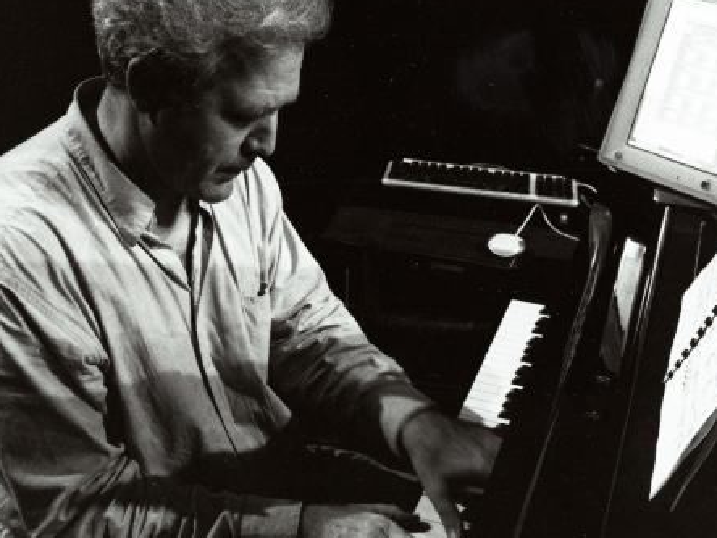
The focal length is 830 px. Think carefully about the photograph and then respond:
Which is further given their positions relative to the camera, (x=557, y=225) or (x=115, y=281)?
(x=557, y=225)

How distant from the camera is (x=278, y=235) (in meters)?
1.67

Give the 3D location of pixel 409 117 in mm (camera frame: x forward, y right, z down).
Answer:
(2346, 146, -435)

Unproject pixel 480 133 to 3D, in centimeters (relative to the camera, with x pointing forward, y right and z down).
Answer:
(243, 36, -40)

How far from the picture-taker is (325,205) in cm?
200

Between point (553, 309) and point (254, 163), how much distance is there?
0.69 meters

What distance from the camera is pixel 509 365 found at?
173cm

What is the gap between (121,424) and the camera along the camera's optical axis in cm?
133

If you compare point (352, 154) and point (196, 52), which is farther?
point (352, 154)

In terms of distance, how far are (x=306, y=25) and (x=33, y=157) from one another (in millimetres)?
461

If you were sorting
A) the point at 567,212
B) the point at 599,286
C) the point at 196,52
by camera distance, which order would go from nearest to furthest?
the point at 196,52
the point at 599,286
the point at 567,212

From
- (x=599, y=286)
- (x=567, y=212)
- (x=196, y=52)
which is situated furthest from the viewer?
(x=567, y=212)

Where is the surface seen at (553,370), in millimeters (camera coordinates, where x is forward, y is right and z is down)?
(1353, 320, 167)

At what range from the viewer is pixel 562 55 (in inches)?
94.3

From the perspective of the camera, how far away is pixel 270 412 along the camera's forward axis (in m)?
1.59

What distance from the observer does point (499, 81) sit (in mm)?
2384

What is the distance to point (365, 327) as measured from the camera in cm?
182

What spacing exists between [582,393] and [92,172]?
2.75 ft

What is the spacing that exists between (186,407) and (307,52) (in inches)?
37.8

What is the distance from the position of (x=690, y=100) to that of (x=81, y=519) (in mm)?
1647

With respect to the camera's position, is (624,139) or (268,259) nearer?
(268,259)

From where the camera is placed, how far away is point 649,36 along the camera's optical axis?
6.71 feet

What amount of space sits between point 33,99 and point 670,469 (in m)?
1.07
